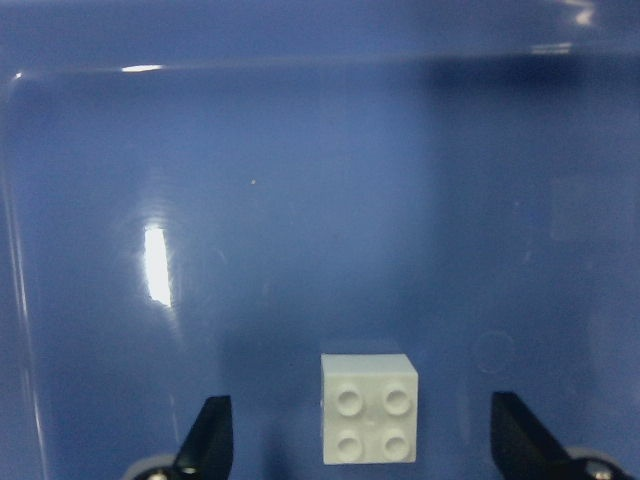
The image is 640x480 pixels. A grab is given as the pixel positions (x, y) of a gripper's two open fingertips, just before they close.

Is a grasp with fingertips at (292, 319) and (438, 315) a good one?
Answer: No

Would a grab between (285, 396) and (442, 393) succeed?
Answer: Yes

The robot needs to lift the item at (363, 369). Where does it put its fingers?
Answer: [[292, 400], [436, 398]]

